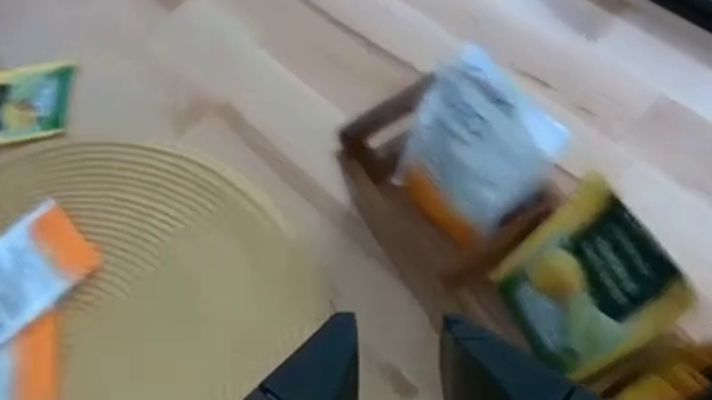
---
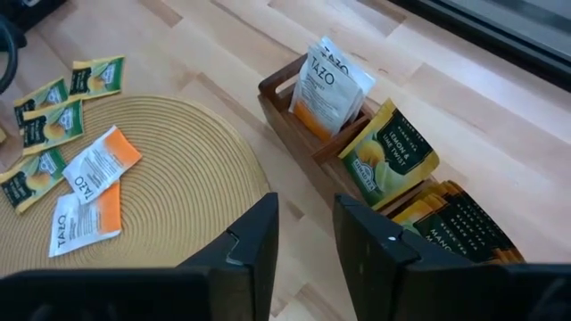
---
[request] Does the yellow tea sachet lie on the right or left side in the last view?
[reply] Right
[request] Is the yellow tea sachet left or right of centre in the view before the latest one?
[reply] Right
